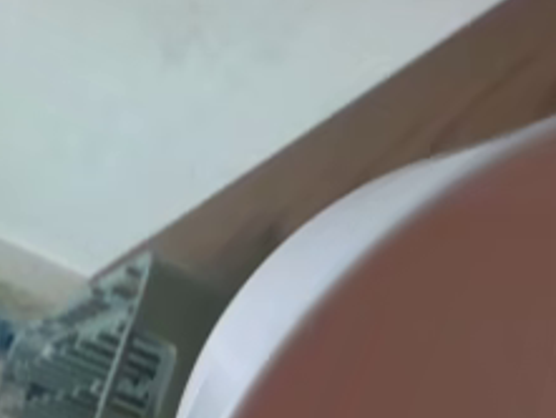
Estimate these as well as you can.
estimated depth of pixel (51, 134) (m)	0.89
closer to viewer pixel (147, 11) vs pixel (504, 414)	pixel (504, 414)
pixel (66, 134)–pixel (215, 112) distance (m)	0.20
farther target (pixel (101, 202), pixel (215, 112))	pixel (101, 202)
